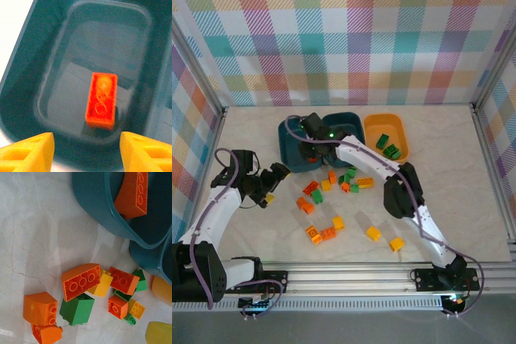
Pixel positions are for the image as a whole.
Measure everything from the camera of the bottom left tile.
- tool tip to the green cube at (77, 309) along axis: 102 millimeters.
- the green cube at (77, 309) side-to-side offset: 15 millimeters to the right.
